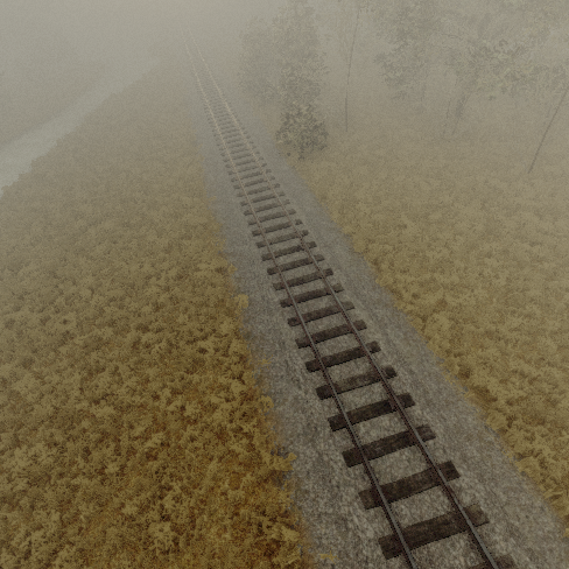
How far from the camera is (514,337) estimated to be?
515 inches

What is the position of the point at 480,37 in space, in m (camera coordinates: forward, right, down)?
(19.98, 10.40, -13.21)

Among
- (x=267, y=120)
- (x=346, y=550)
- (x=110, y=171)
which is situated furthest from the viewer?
(x=267, y=120)

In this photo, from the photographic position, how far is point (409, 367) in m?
12.2

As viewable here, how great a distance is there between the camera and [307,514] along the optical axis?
9579 mm

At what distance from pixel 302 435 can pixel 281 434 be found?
2.02ft

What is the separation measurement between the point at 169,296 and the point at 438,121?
21666 millimetres

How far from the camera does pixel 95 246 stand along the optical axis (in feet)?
65.1

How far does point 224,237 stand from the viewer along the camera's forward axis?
60.6ft

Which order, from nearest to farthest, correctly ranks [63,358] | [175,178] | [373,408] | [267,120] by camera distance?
[373,408] → [63,358] → [175,178] → [267,120]

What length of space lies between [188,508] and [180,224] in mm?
13561

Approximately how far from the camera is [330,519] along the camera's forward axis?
945cm

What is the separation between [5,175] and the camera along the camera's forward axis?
2922 cm

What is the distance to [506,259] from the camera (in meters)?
16.0

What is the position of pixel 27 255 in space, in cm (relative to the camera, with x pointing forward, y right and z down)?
(1922, -1397, -158)

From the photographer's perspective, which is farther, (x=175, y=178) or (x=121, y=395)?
(x=175, y=178)

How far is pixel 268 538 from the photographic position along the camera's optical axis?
365 inches

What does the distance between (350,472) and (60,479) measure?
8.60 m

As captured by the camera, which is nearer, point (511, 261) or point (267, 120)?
point (511, 261)

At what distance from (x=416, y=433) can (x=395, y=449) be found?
71 centimetres

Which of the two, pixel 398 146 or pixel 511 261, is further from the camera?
pixel 398 146

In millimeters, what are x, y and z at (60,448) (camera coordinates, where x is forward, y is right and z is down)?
(11566, -7097, 5127)

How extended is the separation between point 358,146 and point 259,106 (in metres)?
12.7
